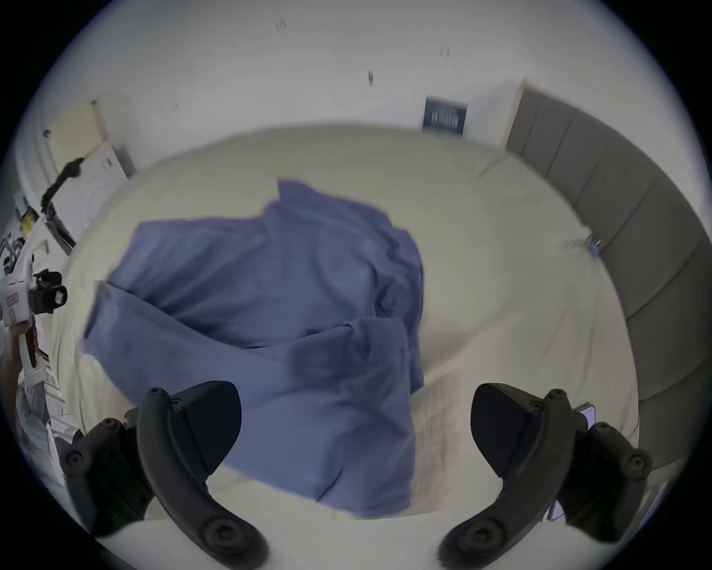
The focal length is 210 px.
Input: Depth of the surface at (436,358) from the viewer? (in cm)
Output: That's 20.1 cm.
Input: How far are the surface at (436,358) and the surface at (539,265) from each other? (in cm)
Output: Around 24.1 cm, point to point.
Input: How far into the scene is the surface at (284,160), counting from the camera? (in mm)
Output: Approximately 437 mm.
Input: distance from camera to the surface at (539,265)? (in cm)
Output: That's 25.2 cm.
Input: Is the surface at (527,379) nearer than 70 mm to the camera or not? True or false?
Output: false
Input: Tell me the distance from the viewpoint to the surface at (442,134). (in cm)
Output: 62.9 cm.
